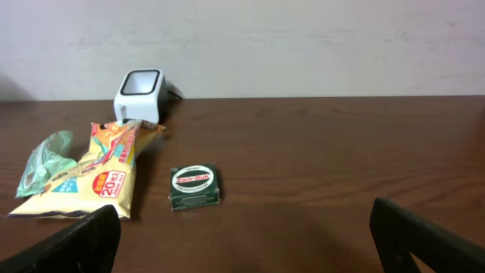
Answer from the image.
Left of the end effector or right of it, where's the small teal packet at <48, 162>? left
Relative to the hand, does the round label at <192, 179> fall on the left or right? left
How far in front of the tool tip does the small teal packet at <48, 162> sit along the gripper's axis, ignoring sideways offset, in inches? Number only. 8.8
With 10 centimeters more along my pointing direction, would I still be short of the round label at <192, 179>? Yep.
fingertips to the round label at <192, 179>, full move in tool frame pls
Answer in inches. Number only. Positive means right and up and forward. (-2.5, -4.6, 7.9)
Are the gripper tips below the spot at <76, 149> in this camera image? Yep.
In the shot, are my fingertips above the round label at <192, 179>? Nope.
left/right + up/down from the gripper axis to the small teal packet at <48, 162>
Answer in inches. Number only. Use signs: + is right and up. (-10.8, -4.2)
